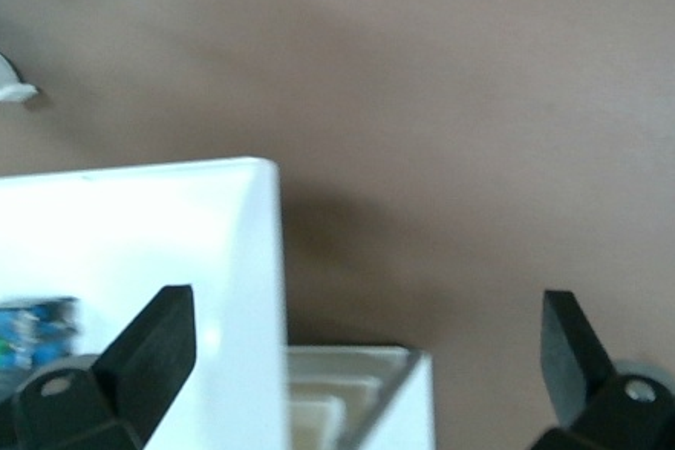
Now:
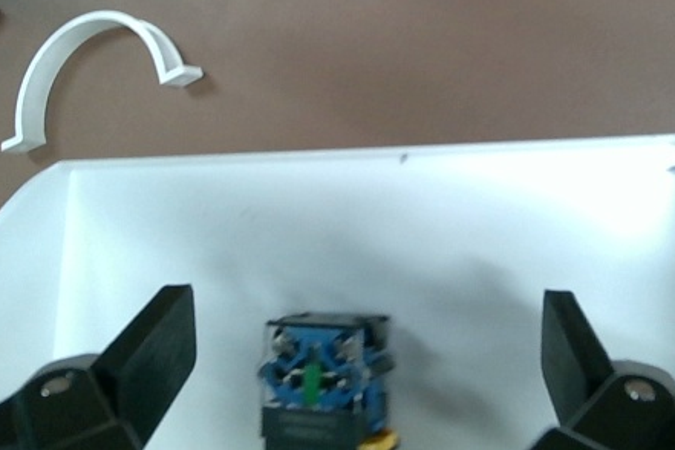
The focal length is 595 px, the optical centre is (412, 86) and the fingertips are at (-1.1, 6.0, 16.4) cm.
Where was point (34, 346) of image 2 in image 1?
out of view
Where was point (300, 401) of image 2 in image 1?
out of view
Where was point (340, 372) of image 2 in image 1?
[17, 341]
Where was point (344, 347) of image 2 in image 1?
[20, 323]
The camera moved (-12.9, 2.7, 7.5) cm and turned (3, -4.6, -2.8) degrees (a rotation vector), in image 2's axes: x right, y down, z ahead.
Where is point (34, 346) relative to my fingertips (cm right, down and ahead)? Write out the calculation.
Match in image 1: out of view, so can't triangulate
Estimated depth ≈ 23.0 cm
Right of the camera ≈ -14.8 cm
Down from the camera ≈ 10.2 cm
Offset = (right, down, depth) − fingertips = (-14.8, 10.2, 23.0) − (-1.1, 6.0, 16.4) = (-13.7, 4.2, 6.6) cm
Between the fingers? no
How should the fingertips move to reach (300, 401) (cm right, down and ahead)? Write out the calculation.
Match in image 1: out of view, so can't triangulate
Estimated depth ≈ 18.3 cm
Right of the camera = (x − centre x) × depth / focal length = (300 − 412) × 18.3 / 595 = -3.4 cm
Down from the camera = (y − centre y) × depth / focal length = (401 − 86) × 18.3 / 595 = 9.7 cm
Offset = (right, down, depth) − fingertips = (-3.4, 9.7, 18.3) − (-1.1, 6.0, 16.4) = (-2.3, 3.7, 1.9) cm
Between the fingers? no
